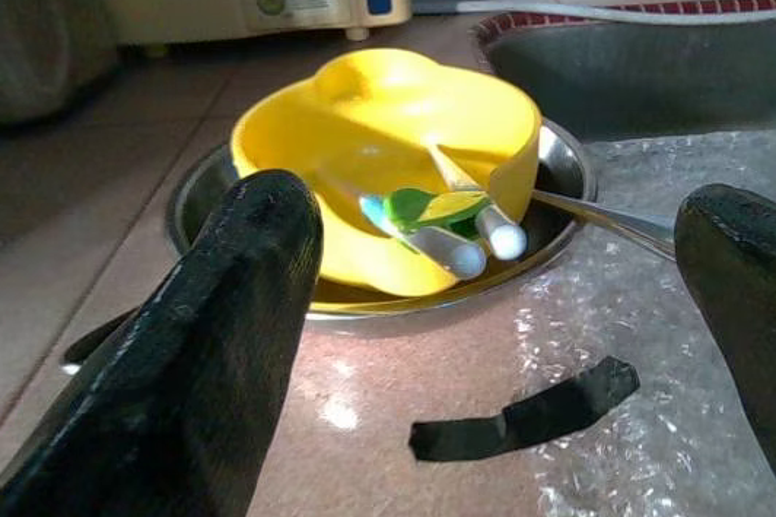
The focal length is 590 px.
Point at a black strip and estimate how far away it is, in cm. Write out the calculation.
Location: (524, 412)
Opposite edges: (415, 455), (638, 378)
Span in pixels = √((638 − 415)² + (455 − 378)²) = 236 px
Real span ≈ 6.3 cm
Distance = focal length × real span ÷ span in pixels = 590 × 6.3 ÷ 236 = 15.8 cm
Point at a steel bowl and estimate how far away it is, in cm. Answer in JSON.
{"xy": [562, 156], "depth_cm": 24.4}
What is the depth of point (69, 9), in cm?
34.5
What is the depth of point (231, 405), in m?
0.067
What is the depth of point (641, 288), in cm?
18.0
